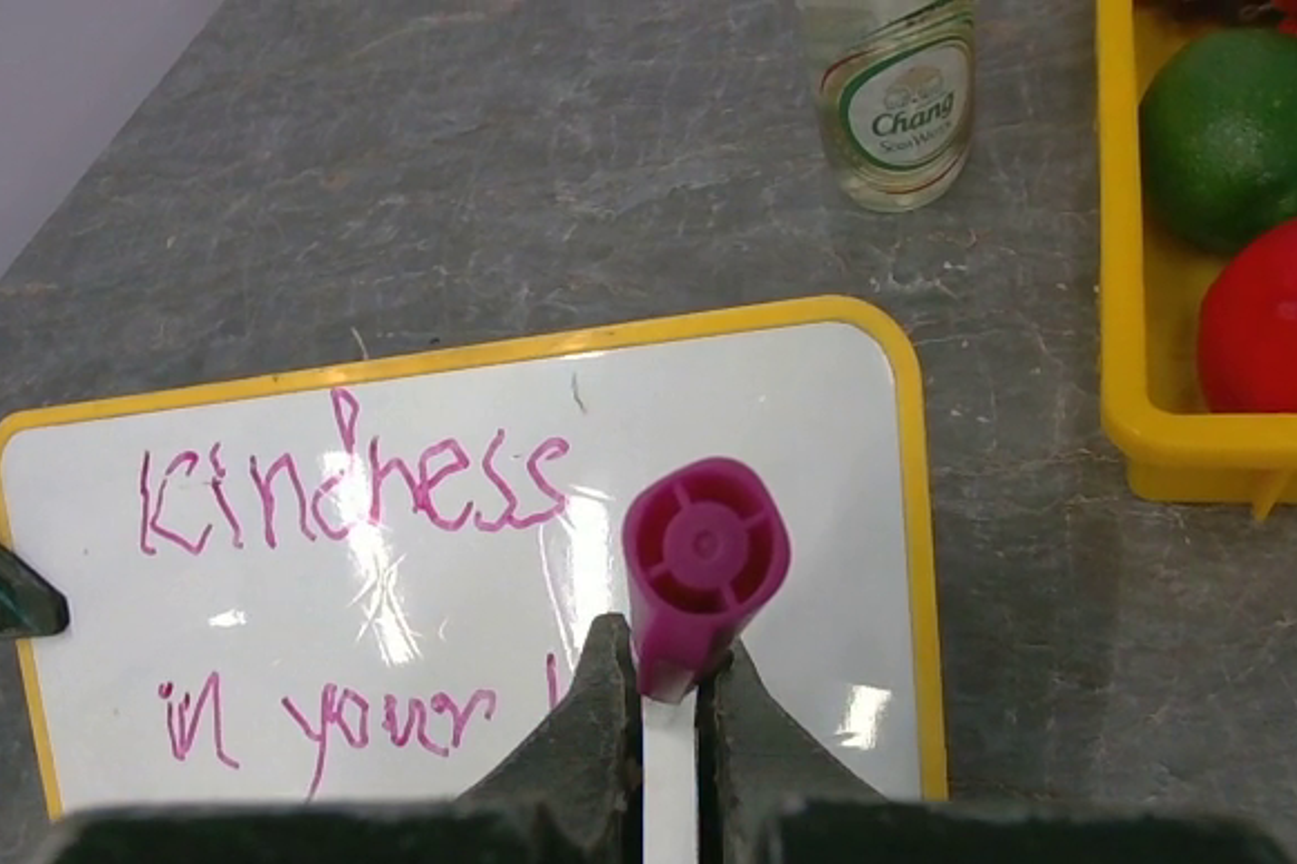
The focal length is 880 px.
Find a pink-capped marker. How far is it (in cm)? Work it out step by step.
Location: (702, 534)
Opposite edges: (629, 586), (787, 572)
Apparent span = √((787 - 629)² + (586 - 572)²) = 159 px
Physical span ≈ 1.3 cm
Depth = focal length × physical span / apparent span = 880 × 1.3 / 159 = 7.2 cm
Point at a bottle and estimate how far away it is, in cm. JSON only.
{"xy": [891, 59], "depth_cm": 32.0}
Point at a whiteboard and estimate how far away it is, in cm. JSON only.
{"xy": [335, 577], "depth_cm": 25.0}
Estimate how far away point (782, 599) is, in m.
0.209
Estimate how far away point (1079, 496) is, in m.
0.309
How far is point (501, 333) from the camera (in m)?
0.434
